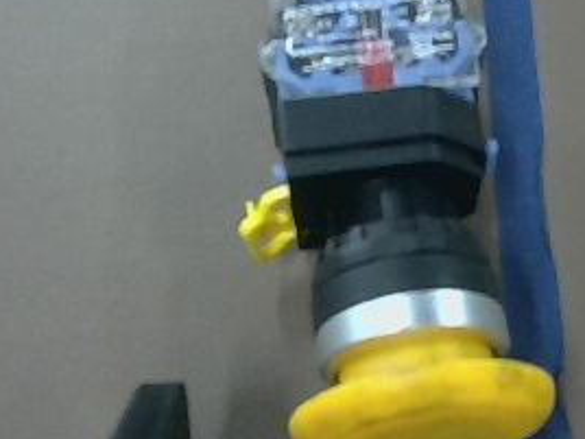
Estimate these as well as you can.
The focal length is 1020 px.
Prompt: Would you say the yellow-capped black push-button at x=398, y=247 lies more than 30 centimetres from where the camera is? Reply YES or NO.
Response: NO

Prompt: Answer this for the image: the spot at x=88, y=110 closer to the camera than the spot at x=474, y=402? Reply YES or NO.
Response: NO

Prompt: Estimate the distance between the camera and the spot at x=27, y=304. Measure in cm. No need to be exact.
Response: 18 centimetres

Prompt: Tell me the distance from the viewpoint to the spot at x=293, y=263. Measure in cm. No need to be exact.
Response: 18 centimetres

Prompt: From the camera, how far is the spot at x=518, y=64 (cm)? No need to be exact.
Response: 19 centimetres

Prompt: distance from camera to the spot at x=400, y=92 (cm)? No need to be exact.
Response: 16 centimetres

Prompt: Quick one: depth of the spot at x=376, y=36 (cm)? No need to be exact.
Response: 17 centimetres

Prompt: how far between the yellow-capped black push-button at x=398, y=247 and the spot at x=518, y=64
Measure in cm. No need to be exact.
Response: 6 centimetres

